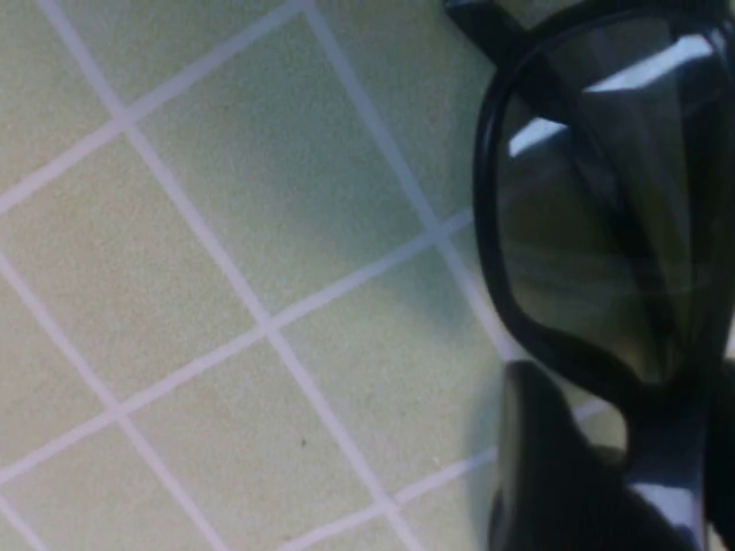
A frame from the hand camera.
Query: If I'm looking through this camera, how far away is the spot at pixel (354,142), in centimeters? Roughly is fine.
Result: 13 cm
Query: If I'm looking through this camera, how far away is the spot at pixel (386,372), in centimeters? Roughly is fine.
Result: 14 cm
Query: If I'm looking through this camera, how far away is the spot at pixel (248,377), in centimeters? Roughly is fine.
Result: 14 cm
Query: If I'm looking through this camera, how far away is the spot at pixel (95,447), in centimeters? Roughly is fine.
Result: 15 cm
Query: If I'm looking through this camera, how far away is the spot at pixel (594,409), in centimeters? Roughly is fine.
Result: 14 cm
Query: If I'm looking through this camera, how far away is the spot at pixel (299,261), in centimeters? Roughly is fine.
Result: 14 cm
